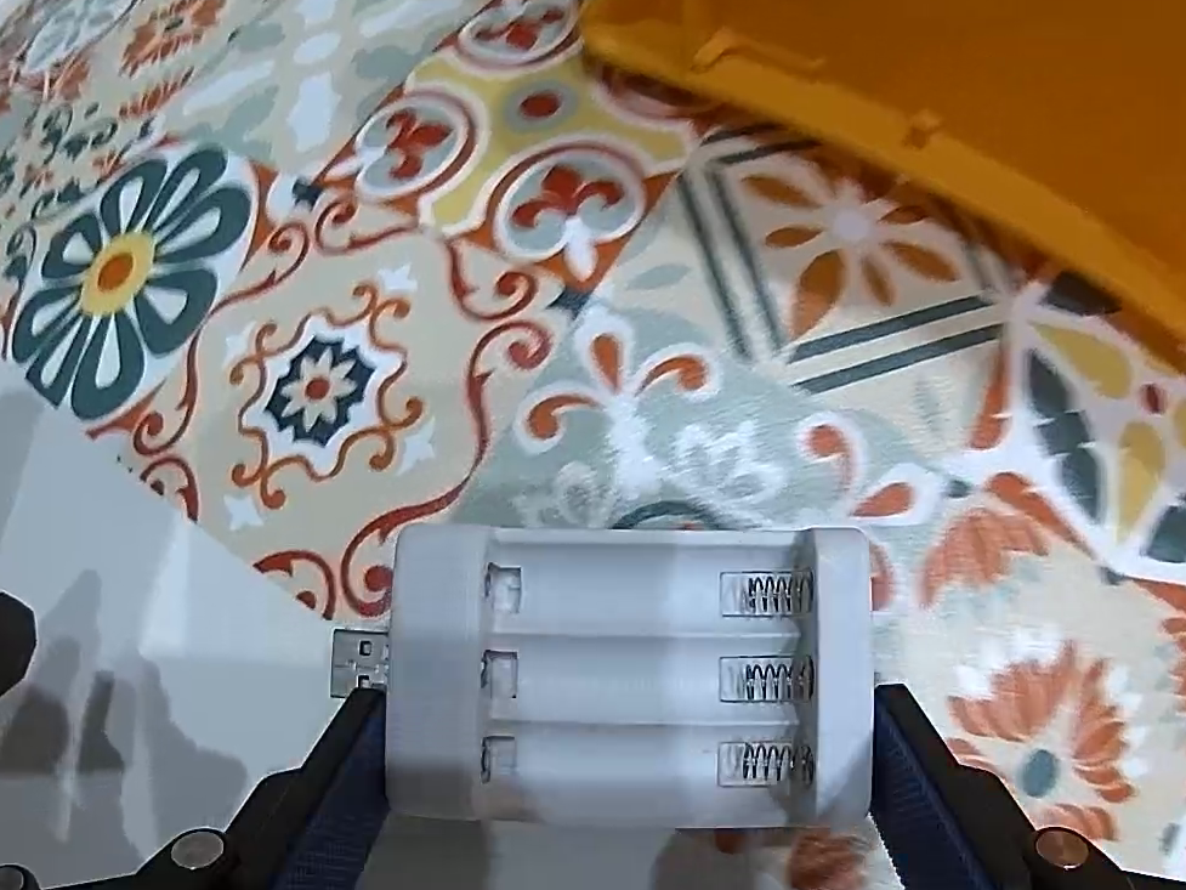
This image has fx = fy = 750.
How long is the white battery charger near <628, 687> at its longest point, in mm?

approx. 72 millimeters

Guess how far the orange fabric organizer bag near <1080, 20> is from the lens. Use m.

approx. 0.106 meters

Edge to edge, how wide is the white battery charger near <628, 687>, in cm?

approx. 4.5 centimeters

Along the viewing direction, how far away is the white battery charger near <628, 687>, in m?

approx. 0.109 meters

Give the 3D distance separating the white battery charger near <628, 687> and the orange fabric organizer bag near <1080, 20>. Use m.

approx. 0.153 meters

